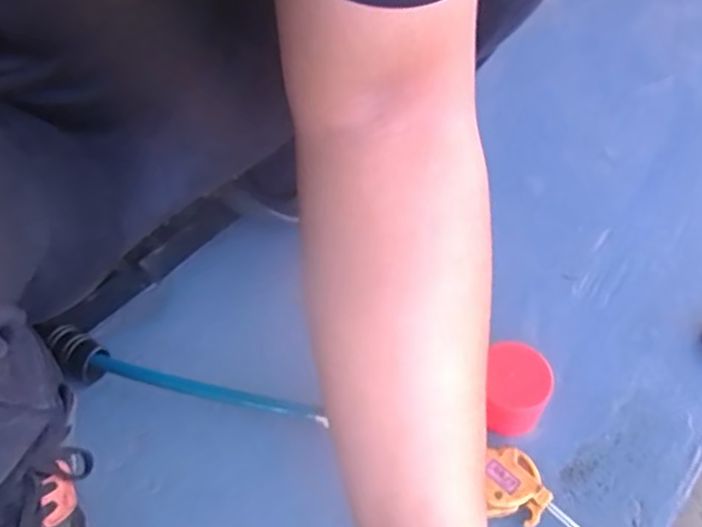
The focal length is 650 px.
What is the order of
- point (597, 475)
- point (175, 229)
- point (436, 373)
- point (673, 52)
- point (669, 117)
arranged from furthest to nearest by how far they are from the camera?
point (673, 52) > point (669, 117) > point (175, 229) > point (597, 475) > point (436, 373)

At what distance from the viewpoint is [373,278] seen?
31.6 cm

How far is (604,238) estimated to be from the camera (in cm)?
70.3

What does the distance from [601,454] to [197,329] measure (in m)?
0.380

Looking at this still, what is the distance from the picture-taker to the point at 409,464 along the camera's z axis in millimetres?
311

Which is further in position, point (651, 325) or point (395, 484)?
point (651, 325)

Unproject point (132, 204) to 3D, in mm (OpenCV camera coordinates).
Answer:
(-144, -39, 431)

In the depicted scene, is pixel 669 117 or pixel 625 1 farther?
pixel 625 1

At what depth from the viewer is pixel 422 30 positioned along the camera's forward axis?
0.282 metres

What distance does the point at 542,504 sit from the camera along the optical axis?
1.669 ft

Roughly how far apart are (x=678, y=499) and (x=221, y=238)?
0.488 m

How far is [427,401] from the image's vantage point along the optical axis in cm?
31.0

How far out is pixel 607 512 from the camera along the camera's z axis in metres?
0.523

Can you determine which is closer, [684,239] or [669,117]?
[684,239]

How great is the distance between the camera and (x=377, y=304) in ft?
1.034

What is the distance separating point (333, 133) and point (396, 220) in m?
0.053

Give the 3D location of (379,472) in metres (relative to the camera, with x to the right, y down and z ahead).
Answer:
(0.014, 0.102, 0.317)

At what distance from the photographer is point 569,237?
2.321ft

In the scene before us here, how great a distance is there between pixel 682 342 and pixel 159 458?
489 millimetres

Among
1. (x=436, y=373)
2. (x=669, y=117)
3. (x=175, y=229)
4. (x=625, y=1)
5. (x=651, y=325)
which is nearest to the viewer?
(x=436, y=373)

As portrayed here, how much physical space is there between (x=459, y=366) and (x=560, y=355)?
34.3cm

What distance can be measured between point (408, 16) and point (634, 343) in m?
0.463

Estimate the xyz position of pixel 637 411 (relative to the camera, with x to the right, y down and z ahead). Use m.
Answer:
(0.255, 0.131, 0.580)
